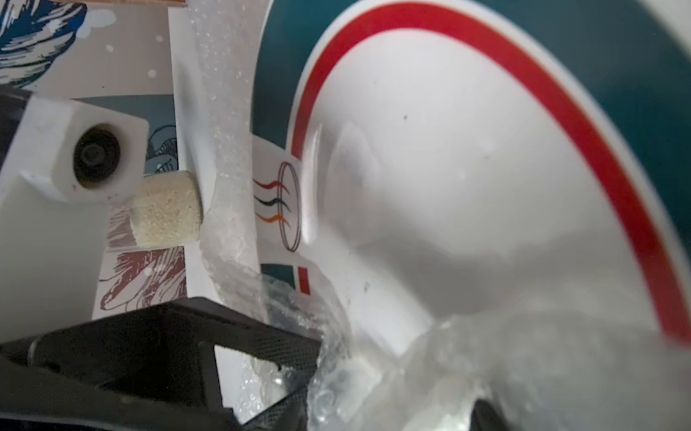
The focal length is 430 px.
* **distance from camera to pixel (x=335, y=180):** 6.1 inches
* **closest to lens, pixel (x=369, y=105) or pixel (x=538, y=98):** pixel (x=538, y=98)
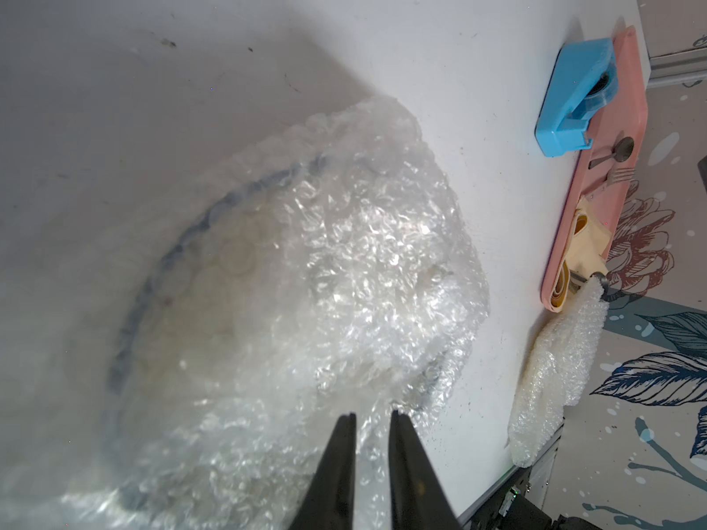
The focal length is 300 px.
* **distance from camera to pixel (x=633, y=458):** 22.8 inches
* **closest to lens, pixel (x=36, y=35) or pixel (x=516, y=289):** pixel (x=36, y=35)
